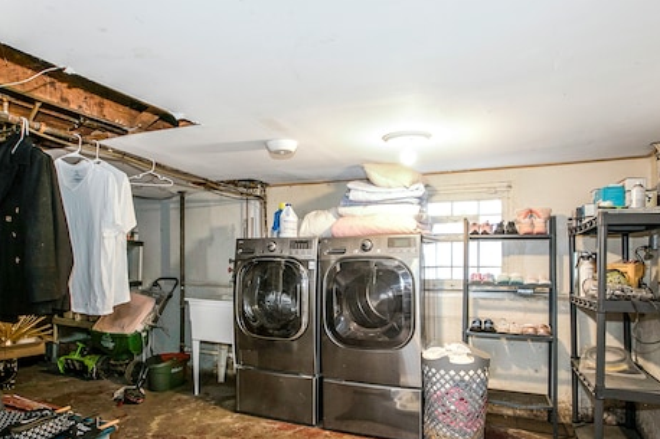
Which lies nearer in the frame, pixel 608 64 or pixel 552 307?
pixel 608 64

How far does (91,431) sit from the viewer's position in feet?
7.12

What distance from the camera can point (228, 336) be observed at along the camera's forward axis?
13.3 feet

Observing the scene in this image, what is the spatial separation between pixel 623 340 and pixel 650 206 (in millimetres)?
1176

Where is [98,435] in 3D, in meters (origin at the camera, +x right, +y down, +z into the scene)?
(-1.29, 1.20, 2.20)

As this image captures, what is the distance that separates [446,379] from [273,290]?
1.59m

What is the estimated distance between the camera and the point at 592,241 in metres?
3.72

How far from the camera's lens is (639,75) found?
2122 mm

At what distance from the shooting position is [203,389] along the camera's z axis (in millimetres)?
4283

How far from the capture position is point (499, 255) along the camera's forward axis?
13.0 feet

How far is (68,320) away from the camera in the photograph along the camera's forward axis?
5.05 metres

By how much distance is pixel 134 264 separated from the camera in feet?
17.9

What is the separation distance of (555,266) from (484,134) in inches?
51.9

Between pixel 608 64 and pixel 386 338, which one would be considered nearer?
pixel 608 64

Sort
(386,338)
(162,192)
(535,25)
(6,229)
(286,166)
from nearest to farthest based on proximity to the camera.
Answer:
(535,25) < (6,229) < (386,338) < (286,166) < (162,192)

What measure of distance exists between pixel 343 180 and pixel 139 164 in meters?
2.11

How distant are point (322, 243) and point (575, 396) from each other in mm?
2407

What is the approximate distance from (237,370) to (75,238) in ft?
6.19

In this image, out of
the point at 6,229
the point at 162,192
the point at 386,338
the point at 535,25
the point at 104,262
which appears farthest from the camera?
the point at 162,192

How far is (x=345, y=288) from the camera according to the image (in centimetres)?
347

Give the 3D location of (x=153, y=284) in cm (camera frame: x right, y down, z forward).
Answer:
(-224, 82, 520)

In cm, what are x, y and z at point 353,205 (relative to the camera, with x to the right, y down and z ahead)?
(19, -11, 368)

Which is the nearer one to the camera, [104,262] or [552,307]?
[104,262]
